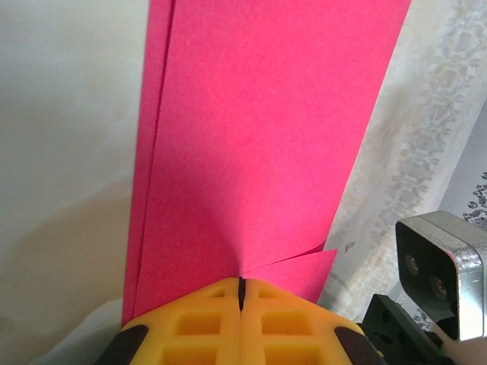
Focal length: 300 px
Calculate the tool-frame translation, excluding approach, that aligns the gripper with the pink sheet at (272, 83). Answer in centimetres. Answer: 0.7cm right, 6.2cm up
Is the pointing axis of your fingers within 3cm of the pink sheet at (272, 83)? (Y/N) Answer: N
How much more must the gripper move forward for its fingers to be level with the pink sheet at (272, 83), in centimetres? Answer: about 0.6cm
